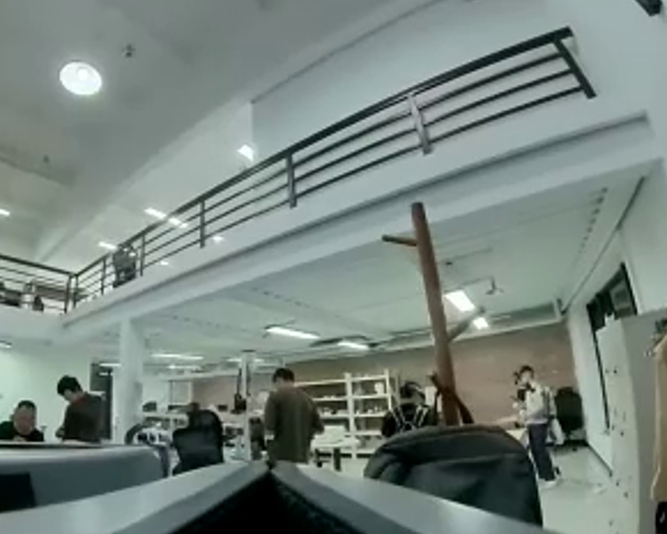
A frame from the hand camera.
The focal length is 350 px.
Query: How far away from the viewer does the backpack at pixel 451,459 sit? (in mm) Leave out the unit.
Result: 524
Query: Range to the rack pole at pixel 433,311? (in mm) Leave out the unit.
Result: 714
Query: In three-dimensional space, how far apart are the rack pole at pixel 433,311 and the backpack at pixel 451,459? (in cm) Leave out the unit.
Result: 29.4
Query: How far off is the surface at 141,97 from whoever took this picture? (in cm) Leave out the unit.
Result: 466.1
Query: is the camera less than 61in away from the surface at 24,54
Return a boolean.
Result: false
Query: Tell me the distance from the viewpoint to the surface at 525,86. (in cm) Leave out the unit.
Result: 245.6
